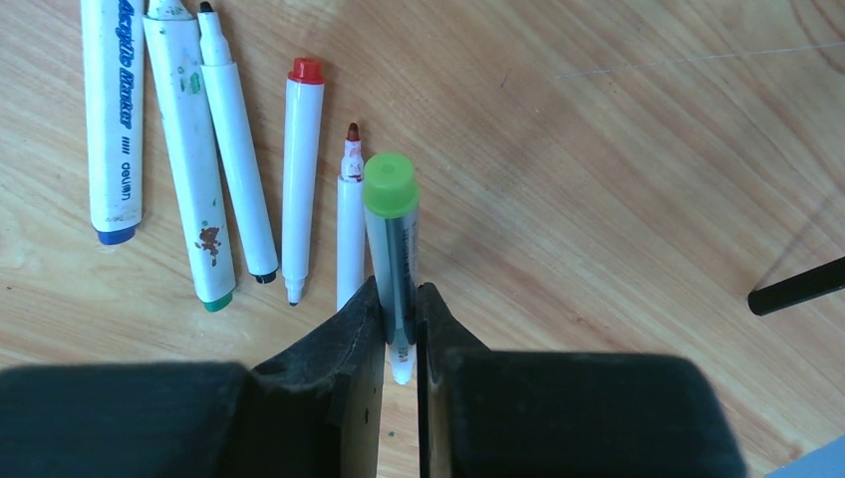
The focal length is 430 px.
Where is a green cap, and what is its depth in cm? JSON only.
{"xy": [392, 191], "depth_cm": 8.5}
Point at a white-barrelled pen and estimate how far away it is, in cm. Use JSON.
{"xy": [221, 77], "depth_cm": 11.1}
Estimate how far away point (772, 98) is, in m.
0.134
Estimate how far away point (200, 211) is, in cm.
12.8
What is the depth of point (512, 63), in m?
0.123
